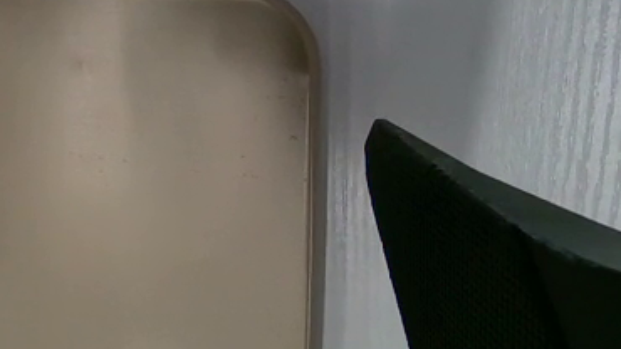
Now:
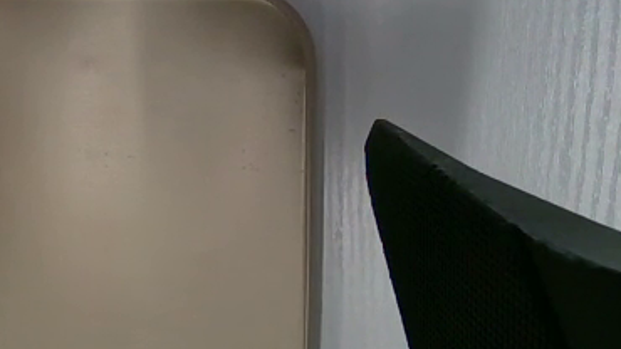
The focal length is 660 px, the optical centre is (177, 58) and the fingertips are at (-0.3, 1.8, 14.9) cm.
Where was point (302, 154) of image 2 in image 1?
[305, 163]
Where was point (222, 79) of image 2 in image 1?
[221, 83]
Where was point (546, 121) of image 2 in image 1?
[563, 131]
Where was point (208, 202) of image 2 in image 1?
[206, 208]
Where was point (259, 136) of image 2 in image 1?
[259, 142]
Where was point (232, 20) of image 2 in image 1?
[232, 21]
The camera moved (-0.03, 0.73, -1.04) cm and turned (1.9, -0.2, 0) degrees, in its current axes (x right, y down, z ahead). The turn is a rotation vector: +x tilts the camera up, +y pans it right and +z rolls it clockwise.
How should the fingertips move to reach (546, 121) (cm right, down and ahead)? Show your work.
In image 1: (563, 131)
Lens distortion: small
Corrected for the turn = (563, 131) rotated by (-1.9, 0.2, 0) degrees = (568, 153)
Disparity in y = 153 - 121 = 32 px
Pixels from centre = 153 - 58 = 95 px
Depth = (focal length · move down - pixels from centre · move ahead) / disparity = (660 · 0.73 - 95 · (-1.04)) / 32 = (481.8 - (-98.8)) / 32 = 580.6 / 32 = 18.1 cm
Right of the camera = (x - centre x) · depth / focal length = (546 - 177) · 18.1 / 660 = 10.1 cm
Down from the camera = (y - centre y) · depth / focal length = (121 - 58) · 18.1 / 660 = 1.7 cm
Offset = (right, down, depth) - fingertips = (10.1, 1.7, 18.1) - (-0.3, 1.8, 14.9) = (10.4, -0.1, 3.2) cm
If I closed now, would that point be between the fingertips? no
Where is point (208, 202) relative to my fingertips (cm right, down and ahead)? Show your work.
In image 1: (206, 208)
Lens distortion: small
Corrected for the turn = (206, 208) rotated by (-1.9, 0.2, 0) degrees = (209, 231)
Disparity in y = 231 - 202 = 29 px
Pixels from centre = 231 - 58 = 173 px
Depth = (focal length · move down - pixels from centre · move ahead) / disparity = (660 · 0.73 - 173 · (-1.04)) / 29 = (481.8 - (-179.92)) / 29 = 661.72 / 29 = 22.8 cm
Right of the camera = (x - centre x) · depth / focal length = (208 - 177) · 22.8 / 660 = 1.1 cm
Down from the camera = (y - centre y) · depth / focal length = (202 - 58) · 22.8 / 660 = 5.0 cm
Offset = (right, down, depth) - fingertips = (1.1, 5.0, 22.8) - (-0.3, 1.8, 14.9) = (1.4, 3.2, 7.9) cm
If I closed now, would that point be between the fingertips? no
